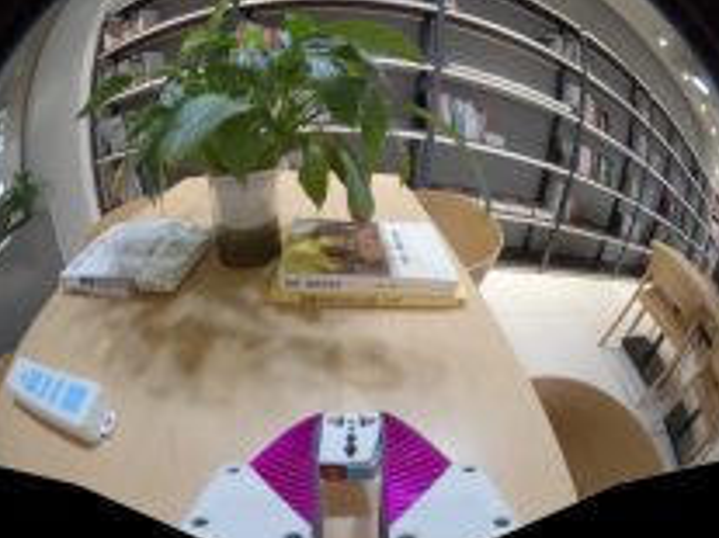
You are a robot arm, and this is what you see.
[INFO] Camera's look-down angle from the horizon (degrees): 32
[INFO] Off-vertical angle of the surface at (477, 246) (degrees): 12
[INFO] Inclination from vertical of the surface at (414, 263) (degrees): 88
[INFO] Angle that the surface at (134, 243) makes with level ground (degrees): 1
